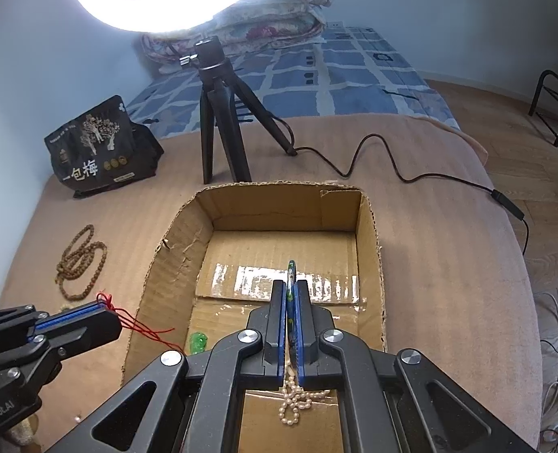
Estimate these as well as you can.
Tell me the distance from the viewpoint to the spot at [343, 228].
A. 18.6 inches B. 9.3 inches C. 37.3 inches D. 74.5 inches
B
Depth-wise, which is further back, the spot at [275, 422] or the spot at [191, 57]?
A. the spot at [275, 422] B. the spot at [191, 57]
B
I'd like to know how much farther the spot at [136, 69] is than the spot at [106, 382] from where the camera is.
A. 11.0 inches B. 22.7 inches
B
